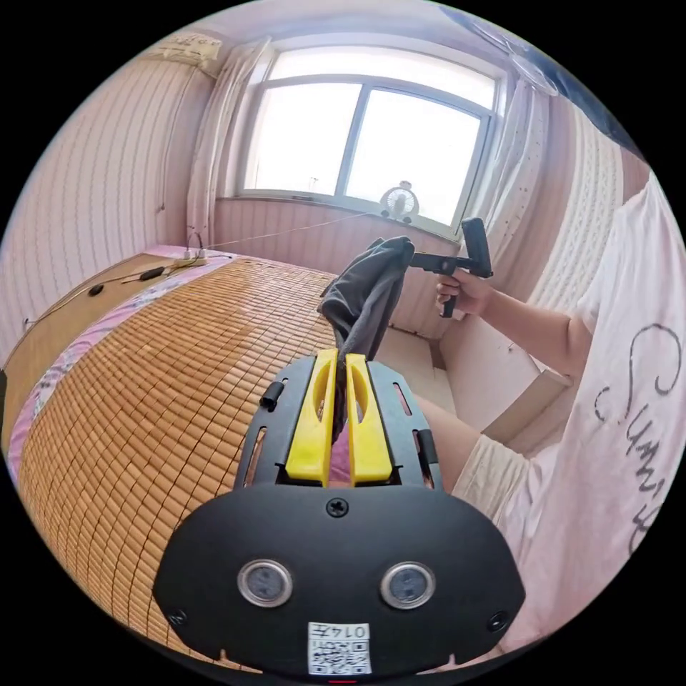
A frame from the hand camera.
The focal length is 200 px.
[request] how much further is pixel (336,199) than pixel (194,330) from the cam
Measure in metres. Answer in JSON.
[reply] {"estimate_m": 0.93}
[request] From where the camera sits, does pixel (303,242) lie nearer than pixel (176,326)? Answer in JSON.
[reply] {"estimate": false}
[request] Does pixel (371,427) sit beyond the 0.03m mark from the camera? Answer in JSON.
[reply] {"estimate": true}
